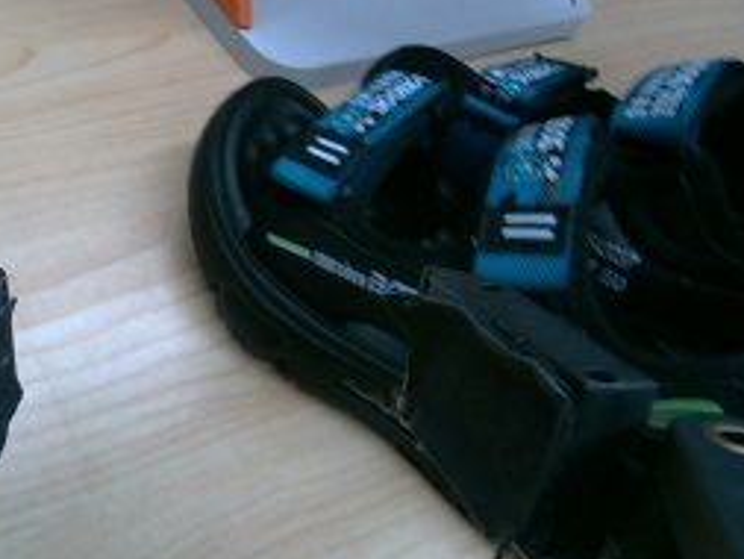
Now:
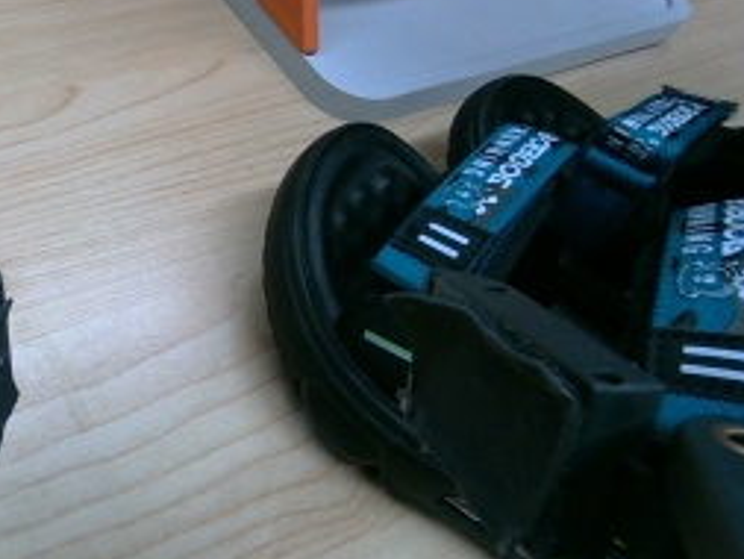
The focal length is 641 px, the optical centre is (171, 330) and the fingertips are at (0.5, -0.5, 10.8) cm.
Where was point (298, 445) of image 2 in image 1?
[216, 346]
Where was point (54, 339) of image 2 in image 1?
[6, 252]
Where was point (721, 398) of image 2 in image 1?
[531, 252]
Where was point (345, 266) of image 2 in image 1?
[257, 188]
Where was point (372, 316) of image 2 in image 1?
[273, 220]
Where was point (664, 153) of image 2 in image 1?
[523, 97]
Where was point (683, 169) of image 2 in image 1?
[540, 112]
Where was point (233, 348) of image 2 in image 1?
[163, 266]
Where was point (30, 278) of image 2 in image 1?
out of view
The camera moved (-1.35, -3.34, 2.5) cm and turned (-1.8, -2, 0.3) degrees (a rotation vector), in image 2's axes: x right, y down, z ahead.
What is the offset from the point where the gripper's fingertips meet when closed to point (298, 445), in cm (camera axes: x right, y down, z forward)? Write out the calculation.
In image 1: (216, 346)
Lens distortion: small
Corrected for the turn = (216, 346) rotated by (1.8, 2, -0.3) degrees = (239, 326)
Disparity in y = 326 - 445 = -119 px
Pixels from centre = 326 - 330 = -4 px
Depth = (focal length * move down - pixels from centre * move ahead) / disparity = (641 * (-3.34) - (-4) * 2.5) / (-119) = (-2140.94 - (-10)) / (-119) = -2130.94 / (-119) = 17.9 cm
Right of the camera = (x - centre x) * depth / focal length = (298 - 171) * 17.9 / 641 = 3.5 cm
Down from the camera = (y - centre y) * depth / focal length = (445 - 330) * 17.9 / 641 = 3.2 cm
From the fingertips = (right, down, depth) - fingertips = (3.5, 3.2, 17.9) - (0.5, -0.5, 10.8) = (3.0, 3.7, 7.1) cm
Between the fingers? no
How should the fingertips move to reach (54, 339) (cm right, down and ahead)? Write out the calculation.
In image 1: (6, 252)
Lens distortion: small
Corrected for the turn = (6, 252) rotated by (1.8, 2, -0.3) degrees = (29, 233)
Disparity in y = 233 - 339 = -106 px
Pixels from centre = 233 - 330 = -97 px
Depth = (focal length * move down - pixels from centre * move ahead) / disparity = (641 * (-3.34) - (-97) * 2.5) / (-106) = (-2140.94 - (-242.5)) / (-106) = -1898.44 / (-106) = 17.9 cm
Right of the camera = (x - centre x) * depth / focal length = (54 - 171) * 17.9 / 641 = -3.3 cm
Down from the camera = (y - centre y) * depth / focal length = (339 - 330) * 17.9 / 641 = 0.3 cm
From the fingertips = (right, down, depth) - fingertips = (-3.3, 0.3, 17.9) - (0.5, -0.5, 10.8) = (-3.8, 0.8, 7.1) cm
Between the fingers? no
